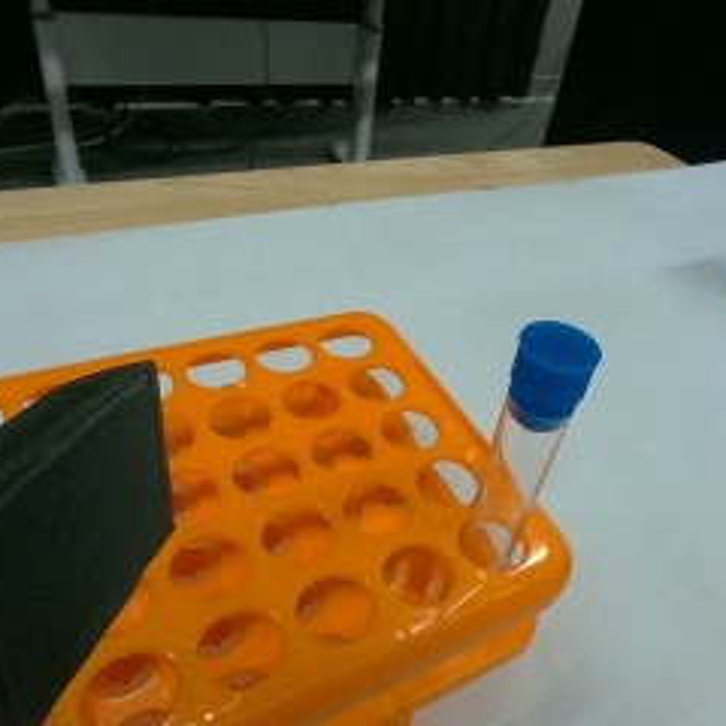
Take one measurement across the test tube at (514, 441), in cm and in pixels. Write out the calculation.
Physical size ≈ 1.4 cm
Edge pixels: (494, 433), (553, 457)
Size in the image = √((553 − 494)² + (457 − 433)²) = 64 px
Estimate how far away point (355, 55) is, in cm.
167.0
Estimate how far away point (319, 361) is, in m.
0.217
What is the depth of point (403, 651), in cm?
14.9
